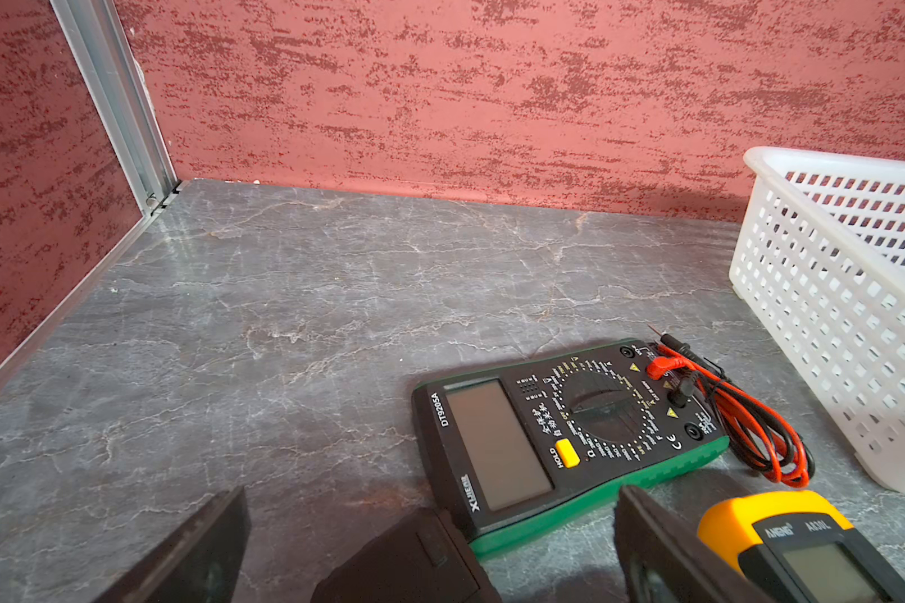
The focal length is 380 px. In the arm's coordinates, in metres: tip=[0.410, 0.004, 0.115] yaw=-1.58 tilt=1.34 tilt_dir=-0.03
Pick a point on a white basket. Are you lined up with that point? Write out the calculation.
White basket: pixel (853, 251)
Spot straight below the gripper: (411, 586)
Error right in the picture ≈ 0.244 m
Error up in the picture ≈ 0.139 m
Picture right, in the arm's axes = (cos(yaw), sin(yaw)) = (cos(-1.58), sin(-1.58)) = (-0.009, -1.000)
Picture up, in the arm's axes = (-sin(yaw), cos(yaw)) = (1.000, -0.009)
Move = error right × picture right + error up × picture up = 0.244 × (-0.009, -1.000) + 0.139 × (1.000, -0.009) = (0.137, -0.245) m
Goal = tip + move = (0.410, 0.004) + (0.137, -0.245) = (0.547, -0.241) m
Distance to move = √(0.137² + (-0.245)²) = 0.281 m
Lined up (within 0.02 m)? 0.281 ≥ 0.02, so no
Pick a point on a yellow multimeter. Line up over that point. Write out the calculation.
Yellow multimeter: pixel (785, 539)
Spot straight below the gripper: (411, 586)
Error right in the picture ≈ 0.165 m
Error up in the picture ≈ 0.022 m
Picture right, in the arm's axes = (cos(yaw), sin(yaw)) = (cos(-1.58), sin(-1.58)) = (-0.009, -1.000)
Picture up, in the arm's axes = (-sin(yaw), cos(yaw)) = (1.000, -0.009)
Move = error right × picture right + error up × picture up = 0.165 × (-0.009, -1.000) + 0.022 × (1.000, -0.009) = (0.021, -0.165) m
Goal = tip + move = (0.410, 0.004) + (0.021, -0.165) = (0.431, -0.161) m
Distance to move = √(0.021² + (-0.165)²) = 0.166 m
Lined up before moving (within 0.02 m)? 0.166 ≥ 0.02, so no
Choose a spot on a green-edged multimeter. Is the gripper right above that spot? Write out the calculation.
Green-edged multimeter: pixel (534, 436)
Spot straight below the gripper: (411, 586)
Error right in the picture ≈ 0.063 m
Error up in the picture ≈ 0.067 m
Picture right, in the arm's axes = (cos(yaw), sin(yaw)) = (cos(-1.58), sin(-1.58)) = (-0.009, -1.000)
Picture up, in the arm's axes = (-sin(yaw), cos(yaw)) = (1.000, -0.009)
Move = error right × picture right + error up × picture up = 0.063 × (-0.009, -1.000) + 0.067 × (1.000, -0.009) = (0.066, -0.064) m
Goal = tip + move = (0.410, 0.004) + (0.066, -0.064) = (0.476, -0.060) m
Distance to move = √(0.066² + (-0.064)²) = 0.092 m
Lined up (within 0.02 m)? 0.092 ≥ 0.02, so no
